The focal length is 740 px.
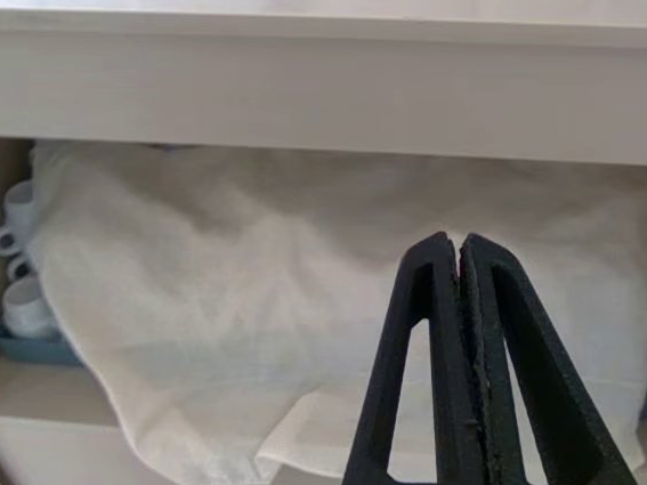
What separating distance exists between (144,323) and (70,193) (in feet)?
0.57

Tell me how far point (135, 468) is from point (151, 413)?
0.11 metres

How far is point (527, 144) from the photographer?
51.9 cm

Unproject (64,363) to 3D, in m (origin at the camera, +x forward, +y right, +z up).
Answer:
(0.941, -0.316, -0.150)

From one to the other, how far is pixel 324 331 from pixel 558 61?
42.0 centimetres

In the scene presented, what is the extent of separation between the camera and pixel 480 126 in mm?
516

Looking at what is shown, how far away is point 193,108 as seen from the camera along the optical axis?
55.6 centimetres

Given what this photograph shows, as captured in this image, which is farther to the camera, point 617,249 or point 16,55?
point 617,249

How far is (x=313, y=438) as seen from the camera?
0.82 meters

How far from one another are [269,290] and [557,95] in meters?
0.41

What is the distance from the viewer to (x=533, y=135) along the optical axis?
514mm

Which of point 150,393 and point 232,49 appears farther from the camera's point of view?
point 150,393

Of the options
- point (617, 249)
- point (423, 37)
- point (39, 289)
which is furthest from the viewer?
point (39, 289)

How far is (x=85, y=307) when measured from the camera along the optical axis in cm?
86.2

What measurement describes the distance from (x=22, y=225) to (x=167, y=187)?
19.3cm

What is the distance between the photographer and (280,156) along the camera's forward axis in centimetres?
84.8

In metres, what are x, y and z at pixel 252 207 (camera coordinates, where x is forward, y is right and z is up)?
(0.809, -0.073, 0.037)

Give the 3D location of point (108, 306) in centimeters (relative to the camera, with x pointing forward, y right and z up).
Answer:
(85.9, -23.8, -7.3)

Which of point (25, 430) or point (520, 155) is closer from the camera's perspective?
point (520, 155)

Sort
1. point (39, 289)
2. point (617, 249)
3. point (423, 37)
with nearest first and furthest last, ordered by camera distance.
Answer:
point (423, 37)
point (617, 249)
point (39, 289)

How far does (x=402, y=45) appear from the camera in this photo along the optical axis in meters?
0.49

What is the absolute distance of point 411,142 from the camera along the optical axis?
0.54m

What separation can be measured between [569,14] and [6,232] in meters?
0.72
